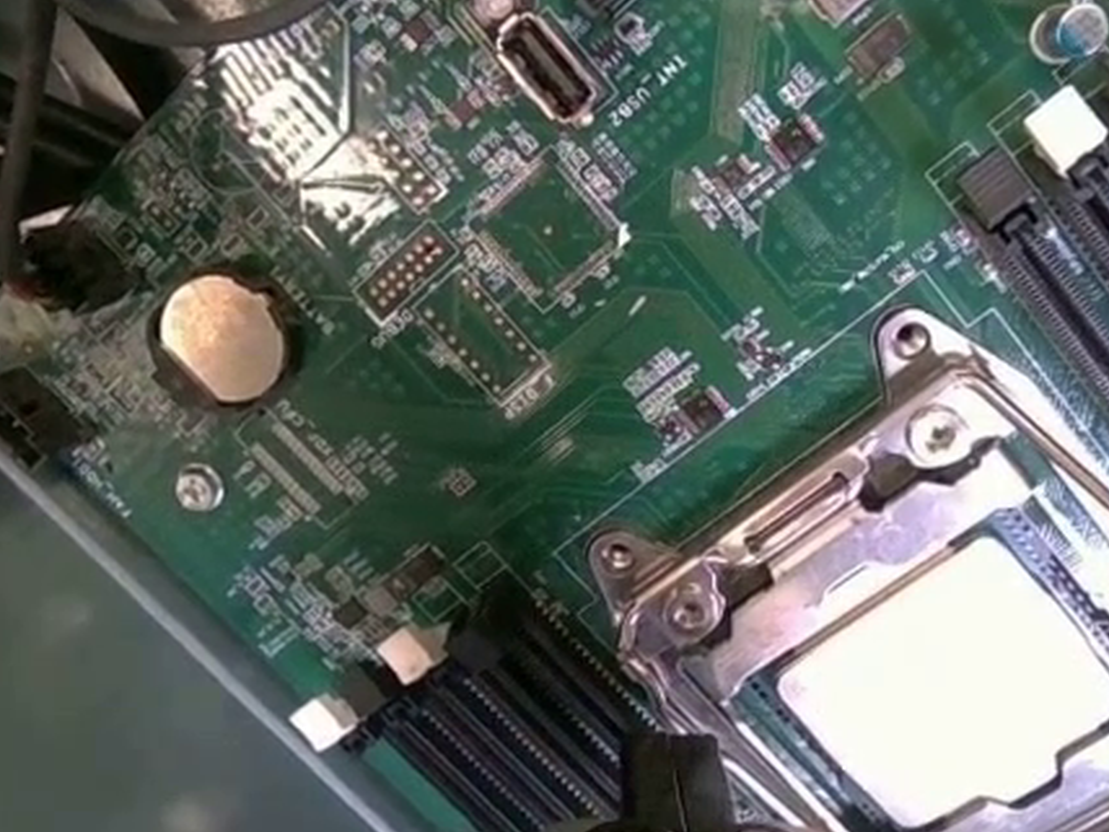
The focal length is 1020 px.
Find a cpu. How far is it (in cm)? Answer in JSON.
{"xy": [952, 677], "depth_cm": 15.7}
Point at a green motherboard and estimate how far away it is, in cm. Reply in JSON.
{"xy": [623, 231], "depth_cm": 14.8}
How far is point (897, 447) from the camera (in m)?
0.15
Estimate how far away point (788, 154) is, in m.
0.14
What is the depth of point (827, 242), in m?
0.14
